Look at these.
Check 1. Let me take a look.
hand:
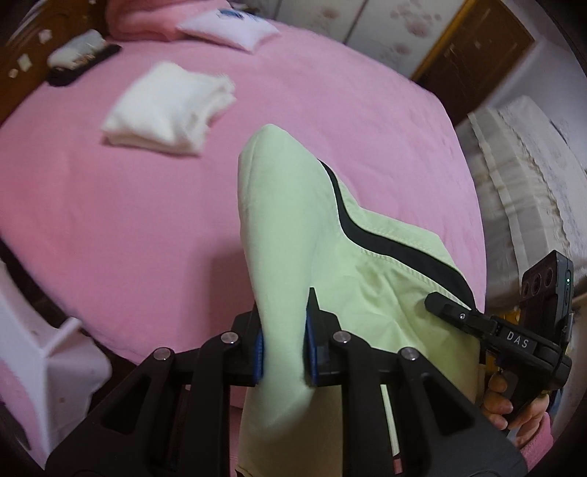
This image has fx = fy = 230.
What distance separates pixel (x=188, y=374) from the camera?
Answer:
Depth: 61 millimetres.
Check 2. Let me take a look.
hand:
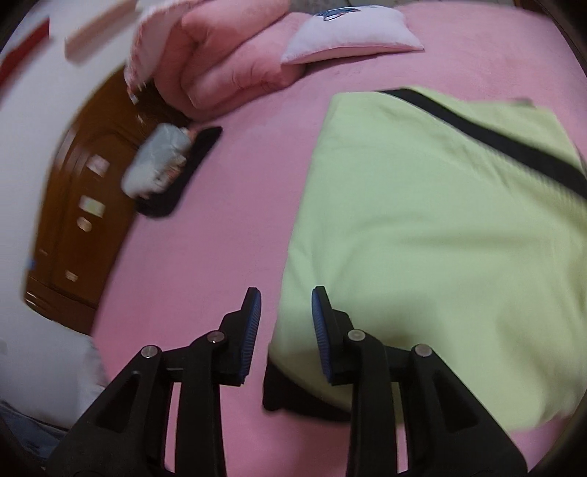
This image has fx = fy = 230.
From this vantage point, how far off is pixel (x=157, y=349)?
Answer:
That's 70 millimetres.
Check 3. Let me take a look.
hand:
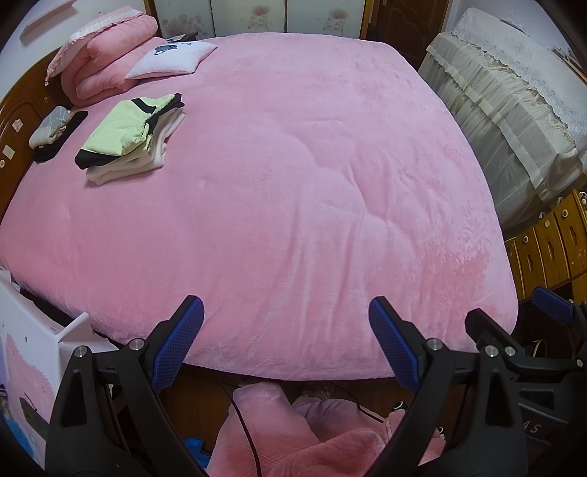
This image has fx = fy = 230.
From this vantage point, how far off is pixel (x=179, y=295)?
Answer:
The camera is 312 millimetres from pixel (x=179, y=295).
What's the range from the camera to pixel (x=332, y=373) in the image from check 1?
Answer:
Its depth is about 64 millimetres.
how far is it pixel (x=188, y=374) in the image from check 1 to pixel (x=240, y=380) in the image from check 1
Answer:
Close to 18 millimetres.
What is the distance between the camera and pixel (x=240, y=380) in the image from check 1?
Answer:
64 millimetres from the camera.
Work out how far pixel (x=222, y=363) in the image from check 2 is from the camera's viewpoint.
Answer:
71 millimetres, roughly.
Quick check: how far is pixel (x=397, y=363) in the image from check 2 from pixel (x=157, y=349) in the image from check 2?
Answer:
94 millimetres
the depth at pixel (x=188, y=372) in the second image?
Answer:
That's 60 millimetres.
